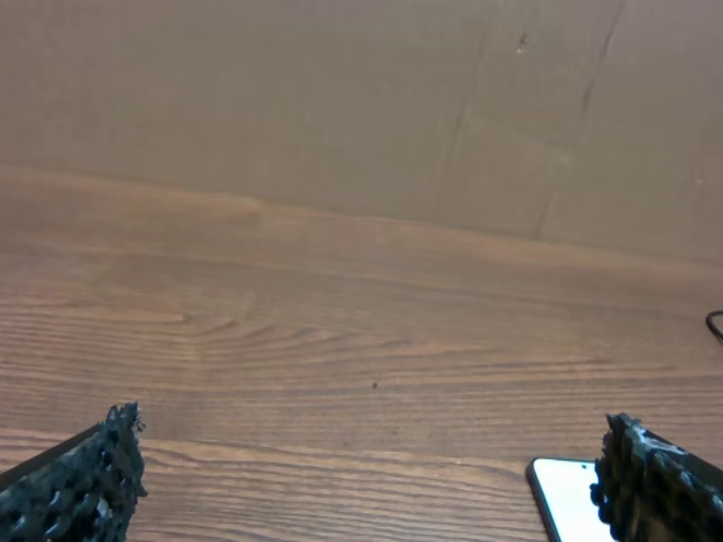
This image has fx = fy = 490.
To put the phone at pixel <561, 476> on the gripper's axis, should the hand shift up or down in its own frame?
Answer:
To aim directly at the phone at pixel <561, 476>, the end effector must shift, in its own frame, down.
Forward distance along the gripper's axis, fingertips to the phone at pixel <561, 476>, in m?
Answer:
Projected onto the approach axis, the distance from the fingertips to the phone at pixel <561, 476> comes to 0.150 metres.
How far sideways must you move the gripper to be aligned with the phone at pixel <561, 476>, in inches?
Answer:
Measured left/right from the fingertips, the phone at pixel <561, 476> sits 4.6 inches right.
